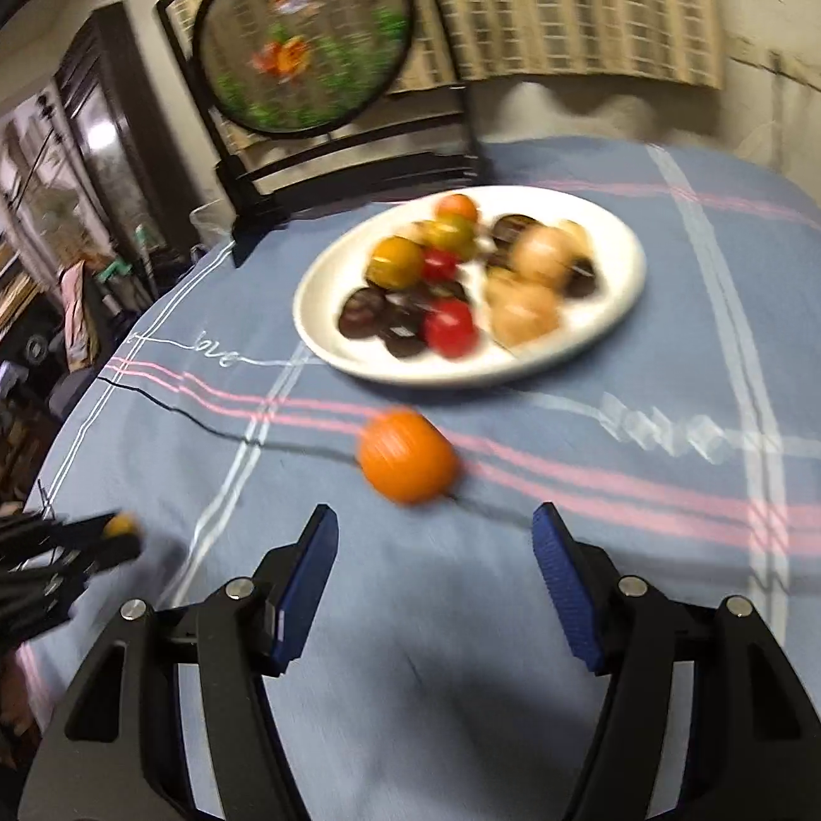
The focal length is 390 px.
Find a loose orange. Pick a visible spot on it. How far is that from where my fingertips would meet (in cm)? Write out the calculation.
Where the fingertips would meet: pixel (440, 519), depth: about 12.9 cm
Loose orange: pixel (408, 463), depth: about 16.5 cm
Forward = object depth - fingertip depth = 16.5 - 12.9 = 3.6 cm
Right of the fingertips: about -1.4 cm
Down from the fingertips: about -1.5 cm
Total distance = sqrt(forward^2 + right^2 + down^2) = sqrt(3.6^2 + (-1.4)^2 + (-1.5)^2) = 4.1 cm
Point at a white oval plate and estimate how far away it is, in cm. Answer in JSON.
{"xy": [626, 253], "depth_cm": 22.4}
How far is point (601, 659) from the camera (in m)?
0.060
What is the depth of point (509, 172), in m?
0.405
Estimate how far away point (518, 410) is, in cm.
20.6
